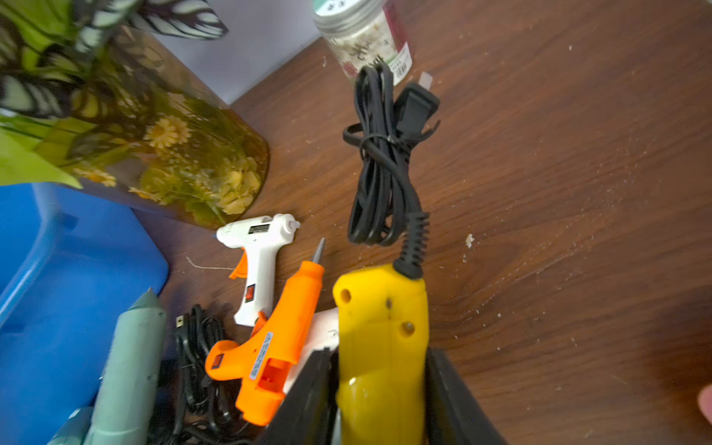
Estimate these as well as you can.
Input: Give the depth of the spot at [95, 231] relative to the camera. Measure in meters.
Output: 0.30 m
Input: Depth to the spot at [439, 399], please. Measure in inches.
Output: 3 in
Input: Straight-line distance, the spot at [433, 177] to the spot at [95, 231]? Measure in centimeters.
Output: 40 cm
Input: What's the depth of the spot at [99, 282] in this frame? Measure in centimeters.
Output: 28 cm
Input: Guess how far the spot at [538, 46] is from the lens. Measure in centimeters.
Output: 24 cm
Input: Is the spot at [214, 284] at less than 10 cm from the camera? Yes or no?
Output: No
